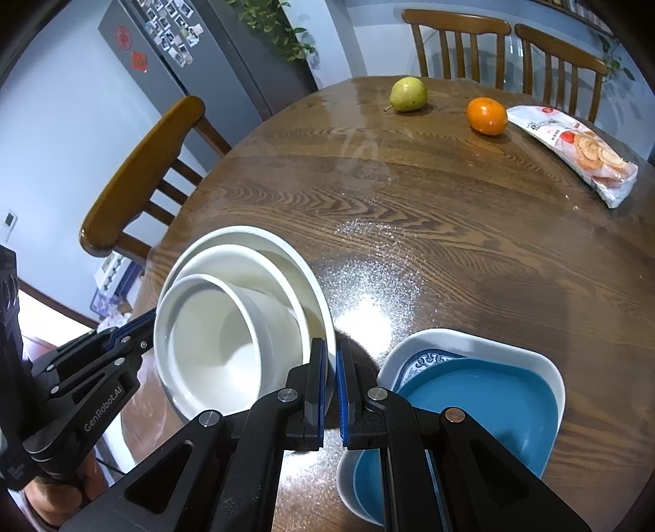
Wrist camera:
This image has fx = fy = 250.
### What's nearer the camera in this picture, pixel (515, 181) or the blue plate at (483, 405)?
the blue plate at (483, 405)

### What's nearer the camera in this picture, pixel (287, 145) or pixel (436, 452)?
pixel (436, 452)

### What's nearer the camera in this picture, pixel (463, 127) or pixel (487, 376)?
pixel (487, 376)

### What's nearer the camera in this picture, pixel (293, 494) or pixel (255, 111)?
pixel (293, 494)

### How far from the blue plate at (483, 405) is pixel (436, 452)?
around 10.9 cm

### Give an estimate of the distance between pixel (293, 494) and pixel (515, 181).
around 38.9 cm

